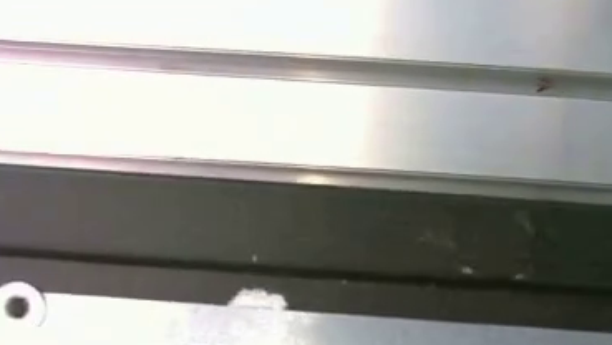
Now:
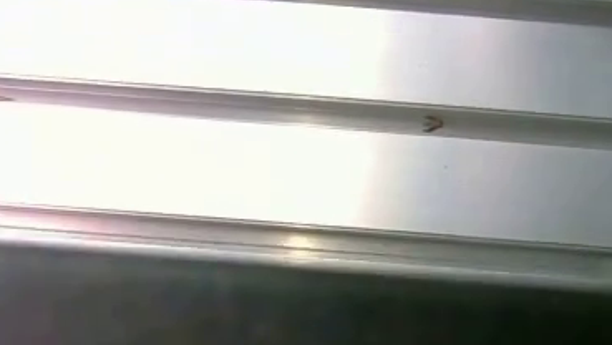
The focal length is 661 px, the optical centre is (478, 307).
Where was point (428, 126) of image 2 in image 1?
[539, 87]
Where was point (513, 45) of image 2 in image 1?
out of view
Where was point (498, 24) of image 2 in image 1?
out of view
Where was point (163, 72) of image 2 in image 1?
[315, 42]
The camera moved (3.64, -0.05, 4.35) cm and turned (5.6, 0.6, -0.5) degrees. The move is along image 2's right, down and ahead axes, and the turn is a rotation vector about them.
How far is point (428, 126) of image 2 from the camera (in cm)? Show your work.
In image 1: (539, 87)
Lens distortion: small
With the camera's turn undone = (539, 87) rotated by (-5.6, -0.6, 0.5) degrees = (532, 157)
Shift in x = 532 − 428 = 104 px
Pixels from centre = 532 − 478 = 54 px
Depth = (focal length × move right − pixels from centre × move ahead) ÷ shift = (661 × 3.64 − 54 × 4.35) ÷ 104 = (2406.04 − 234.9) ÷ 104 = 2171.14 ÷ 104 = 20.9 cm
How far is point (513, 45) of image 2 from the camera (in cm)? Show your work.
In image 1: out of view, so can't triangulate
Depth by eye ≈ 20.5 cm
